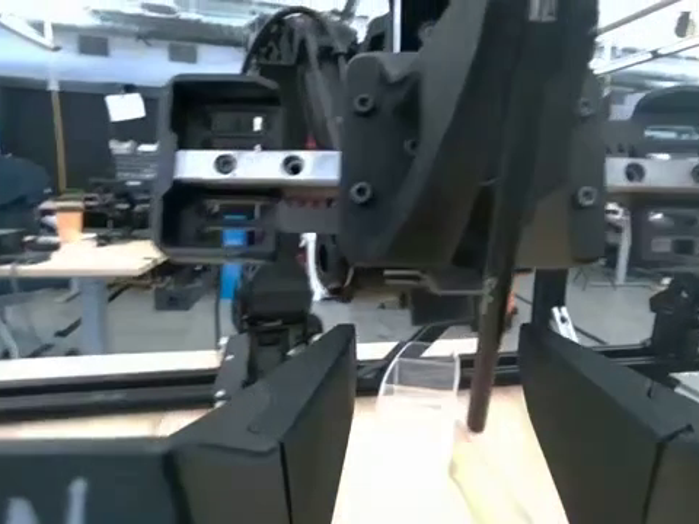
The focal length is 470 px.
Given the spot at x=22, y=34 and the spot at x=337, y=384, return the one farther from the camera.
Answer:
The spot at x=22, y=34 sits farther back.
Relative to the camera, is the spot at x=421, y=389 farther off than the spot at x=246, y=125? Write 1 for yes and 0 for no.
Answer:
1
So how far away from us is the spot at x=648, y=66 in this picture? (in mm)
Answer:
It's roughly 4327 mm from the lens.
